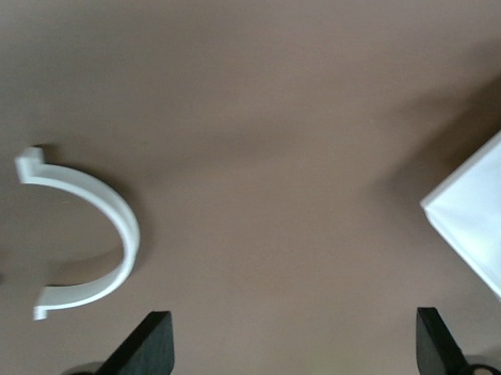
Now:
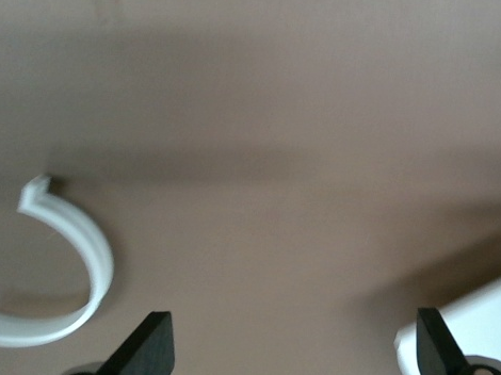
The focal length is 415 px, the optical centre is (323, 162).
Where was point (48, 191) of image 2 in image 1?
[44, 162]
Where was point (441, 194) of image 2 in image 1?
[435, 52]
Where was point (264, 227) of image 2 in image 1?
[265, 137]
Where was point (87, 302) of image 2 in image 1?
[123, 259]
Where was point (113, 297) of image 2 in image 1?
[146, 245]
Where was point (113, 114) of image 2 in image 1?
[73, 64]
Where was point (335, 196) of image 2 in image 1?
[325, 85]
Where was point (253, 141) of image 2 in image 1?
[223, 50]
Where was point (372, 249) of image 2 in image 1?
[379, 130]
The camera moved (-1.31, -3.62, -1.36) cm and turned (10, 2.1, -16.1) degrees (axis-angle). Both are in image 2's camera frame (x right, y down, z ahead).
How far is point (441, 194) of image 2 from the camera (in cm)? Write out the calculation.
Match in image 1: (435, 52)
Lens distortion: small
Corrected for the turn = (435, 52) rotated by (-10, -2.1, 16.1) degrees = (432, 158)
Shift in y = 158 − 194 = -36 px
Pixels from centre = 158 − 162 = -4 px
Depth = (focal length × move down − pixels from centre × move ahead) / shift = (415 × (-3.62) − (-4) × (-1.36)) / (-36) = (-1502.3 − 5.44) / (-36) = -1507.74 / (-36) = 41.9 cm
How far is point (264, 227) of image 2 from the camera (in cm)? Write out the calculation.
Match in image 1: (265, 137)
Lens distortion: small
Corrected for the turn = (265, 137) rotated by (-10, -2.1, 16.1) degrees = (249, 191)
Shift in y = 191 − 227 = -36 px
Pixels from centre = 191 − 162 = 29 px
Depth = (focal length × move down − pixels from centre × move ahead) / shift = (415 × (-3.62) − 29 × (-1.36)) / (-36) = (-1502.3 − (-39.44)) / (-36) = -1462.86 / (-36) = 40.6 cm
